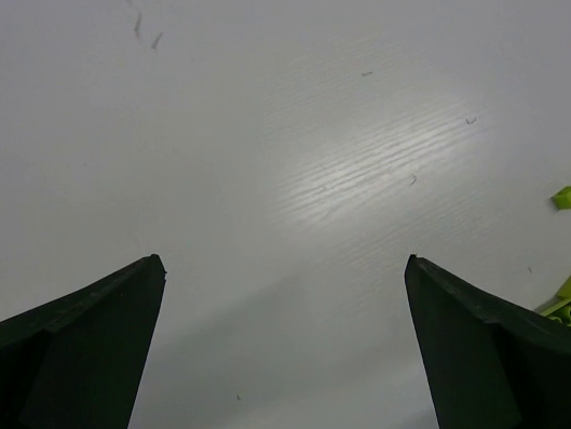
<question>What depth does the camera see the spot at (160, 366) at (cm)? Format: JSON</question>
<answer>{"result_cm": 29.5}</answer>
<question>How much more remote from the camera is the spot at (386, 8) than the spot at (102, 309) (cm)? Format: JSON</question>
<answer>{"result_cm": 21.7}</answer>
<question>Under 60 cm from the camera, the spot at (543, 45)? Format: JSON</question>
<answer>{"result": true}</answer>
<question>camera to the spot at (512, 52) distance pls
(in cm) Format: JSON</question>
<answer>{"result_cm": 32.9}</answer>
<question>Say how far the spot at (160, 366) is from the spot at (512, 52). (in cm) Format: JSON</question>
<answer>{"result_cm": 35.8}</answer>
